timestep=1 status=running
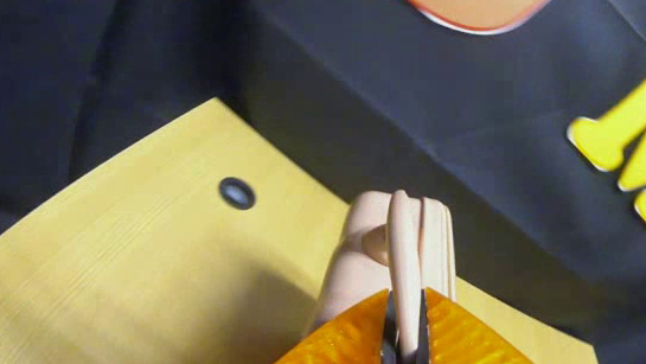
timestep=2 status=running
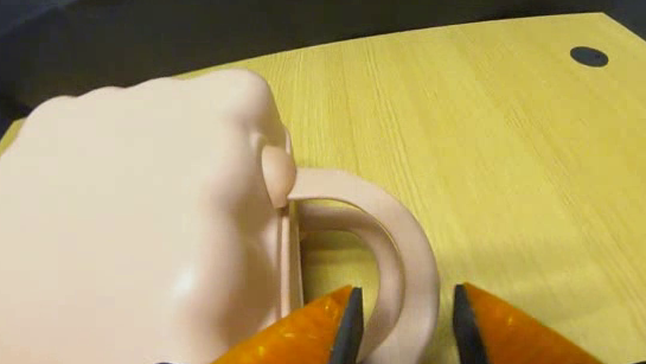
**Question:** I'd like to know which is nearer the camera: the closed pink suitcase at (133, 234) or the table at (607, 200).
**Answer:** the closed pink suitcase

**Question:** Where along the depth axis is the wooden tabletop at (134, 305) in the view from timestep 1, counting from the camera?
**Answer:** approximately 28.8 cm

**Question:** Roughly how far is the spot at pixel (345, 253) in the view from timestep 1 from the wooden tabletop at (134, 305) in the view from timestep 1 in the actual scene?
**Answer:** approximately 22.1 cm

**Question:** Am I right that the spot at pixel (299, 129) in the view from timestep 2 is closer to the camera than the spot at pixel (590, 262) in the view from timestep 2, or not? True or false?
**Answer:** false

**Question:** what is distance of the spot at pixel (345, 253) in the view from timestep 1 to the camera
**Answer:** approximately 19.8 cm

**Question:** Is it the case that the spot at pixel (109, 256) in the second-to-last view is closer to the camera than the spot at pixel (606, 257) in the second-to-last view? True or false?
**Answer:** true

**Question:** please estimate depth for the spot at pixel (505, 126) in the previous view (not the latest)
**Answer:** approximately 45.1 cm

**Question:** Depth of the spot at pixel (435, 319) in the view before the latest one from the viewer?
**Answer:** approximately 11.4 cm

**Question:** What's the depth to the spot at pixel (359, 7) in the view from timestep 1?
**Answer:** approximately 41.8 cm

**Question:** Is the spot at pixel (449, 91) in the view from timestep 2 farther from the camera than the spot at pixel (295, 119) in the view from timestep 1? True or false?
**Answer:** false

